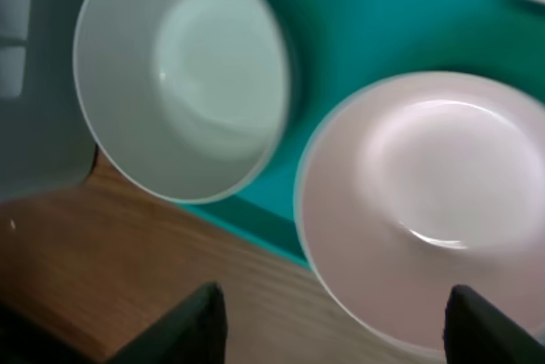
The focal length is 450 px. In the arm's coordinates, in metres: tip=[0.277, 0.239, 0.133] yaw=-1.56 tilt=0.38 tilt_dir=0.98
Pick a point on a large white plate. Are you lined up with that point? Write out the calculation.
Large white plate: at (450, 188)
Where the gripper would land: (419, 163)
Error right in the picture ≈ 0.015 m
Error up in the picture ≈ -0.011 m
Picture right, in the arm's axes = (cos(yaw), sin(yaw)) = (cos(-1.56), sin(-1.56)) = (0.011, -1.000)
Picture up, in the arm's axes = (-sin(yaw), cos(yaw)) = (1.000, 0.011)
Move = error right · picture right + error up · picture up = 0.015 · (0.011, -1.000) + (-0.011) · (1.000, 0.011) = (-0.011, -0.015) m
Goal = tip + move = (0.277, 0.239) + (-0.011, -0.015) = (0.266, 0.224) m
Length of the move = √((-0.011)² + (-0.015)²) = 0.019 m
Lined up (within 0.02 m)? 0.019 < 0.02, so yes
